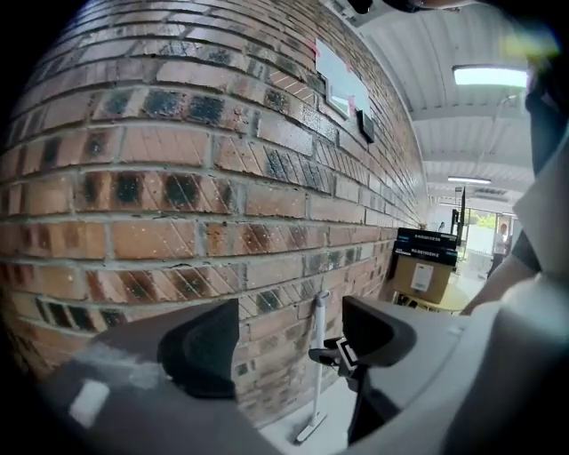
Relative to the camera, the spot at pixel x=324, y=131 sits at a depth of 0.248 m.
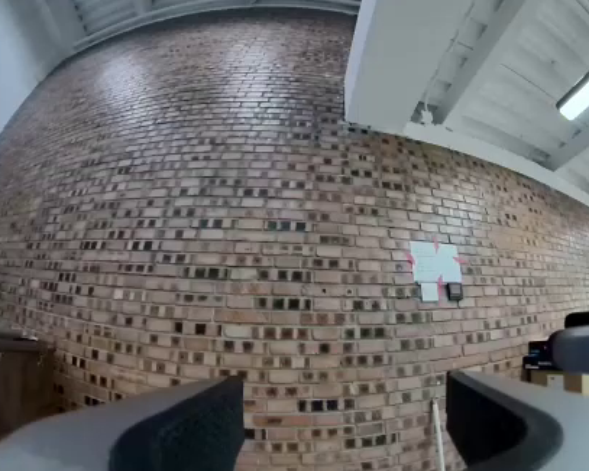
Relative to the camera, the spot at pixel x=178, y=100 sits at a depth of 1.550 m.
